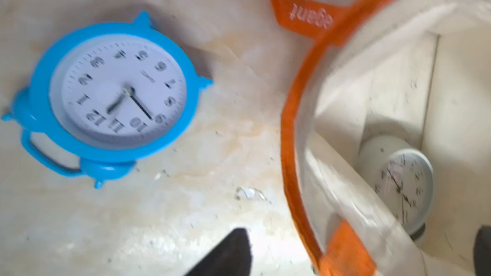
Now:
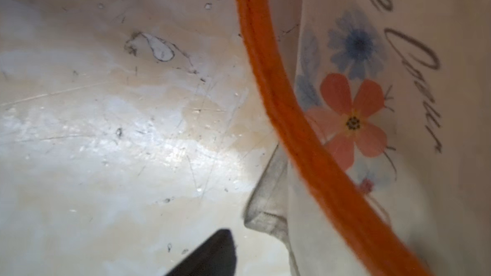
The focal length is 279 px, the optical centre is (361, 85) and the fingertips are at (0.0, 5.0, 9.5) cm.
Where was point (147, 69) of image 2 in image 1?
[245, 204]
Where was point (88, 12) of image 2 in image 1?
[219, 186]
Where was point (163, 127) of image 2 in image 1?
[255, 233]
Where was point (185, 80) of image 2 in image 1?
[262, 204]
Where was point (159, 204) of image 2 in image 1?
out of view
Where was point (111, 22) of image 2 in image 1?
[228, 187]
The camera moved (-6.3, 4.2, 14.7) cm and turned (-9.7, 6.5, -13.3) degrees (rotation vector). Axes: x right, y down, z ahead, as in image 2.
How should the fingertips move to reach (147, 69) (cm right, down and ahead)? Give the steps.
Same point in image 1: (245, 204)
Lens distortion: small, but non-square pixels can throw off triangulation
Estimated depth ≈ 15.0 cm
Right of the camera = (x - centre x) · depth / focal length = (147 - 361) · 15.0 / 279 = -11.5 cm
Down from the camera = (y - centre y) · depth / focal length = (69 - 85) · 15.0 / 279 = -0.9 cm
From the fingertips = (right, down, depth) - fingertips = (-11.5, -0.9, 15.0) - (0.0, 5.0, 9.5) = (-11.5, -5.9, 5.5) cm
Is that point where the fingertips would close? no
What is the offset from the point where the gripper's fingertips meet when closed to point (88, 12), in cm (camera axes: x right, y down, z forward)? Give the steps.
Same point in image 1: (219, 186)
Lens distortion: small, but non-square pixels can throw off triangulation
Estimated depth ≈ 13.1 cm
Right of the camera ≈ -12.9 cm
Down from the camera ≈ -3.2 cm
From the fingertips = (right, down, depth) - fingertips = (-12.9, -3.2, 13.1) - (0.0, 5.0, 9.5) = (-12.9, -8.2, 3.6) cm
Is that point where the fingertips would close? no
